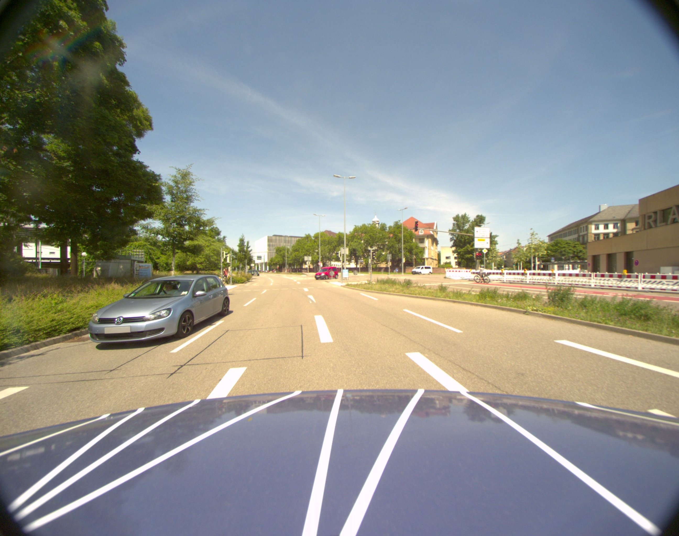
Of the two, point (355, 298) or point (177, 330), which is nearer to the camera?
point (177, 330)

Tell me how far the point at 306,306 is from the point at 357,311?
9.07 feet

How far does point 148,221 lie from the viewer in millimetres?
14222

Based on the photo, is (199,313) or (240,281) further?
(240,281)

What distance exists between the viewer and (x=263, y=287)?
22.7 metres

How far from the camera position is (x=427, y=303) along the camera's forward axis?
34.0ft

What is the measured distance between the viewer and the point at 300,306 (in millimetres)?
10660

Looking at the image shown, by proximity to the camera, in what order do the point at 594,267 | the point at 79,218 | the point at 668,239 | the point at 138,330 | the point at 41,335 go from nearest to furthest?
1. the point at 138,330
2. the point at 41,335
3. the point at 79,218
4. the point at 668,239
5. the point at 594,267

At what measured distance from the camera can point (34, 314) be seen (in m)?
5.81

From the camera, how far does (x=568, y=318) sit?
6535mm

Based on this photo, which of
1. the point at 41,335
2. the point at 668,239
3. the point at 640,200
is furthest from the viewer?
the point at 640,200

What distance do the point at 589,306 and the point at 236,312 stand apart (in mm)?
11721

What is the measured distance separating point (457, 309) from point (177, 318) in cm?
859

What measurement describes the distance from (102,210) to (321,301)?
564 inches

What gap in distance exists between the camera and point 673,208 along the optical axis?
18369mm

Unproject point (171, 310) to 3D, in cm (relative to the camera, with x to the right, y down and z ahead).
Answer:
(-391, 93, 550)

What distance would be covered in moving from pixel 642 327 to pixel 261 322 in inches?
394

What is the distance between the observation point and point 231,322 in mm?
7820

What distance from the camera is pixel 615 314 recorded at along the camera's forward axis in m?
6.47

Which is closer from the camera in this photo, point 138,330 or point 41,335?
point 138,330

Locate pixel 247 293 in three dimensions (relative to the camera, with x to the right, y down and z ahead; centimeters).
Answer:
(-673, 163, 1717)

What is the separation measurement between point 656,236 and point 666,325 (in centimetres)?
2502

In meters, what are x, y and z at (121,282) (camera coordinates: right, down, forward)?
(-17.80, 0.97, 19.32)
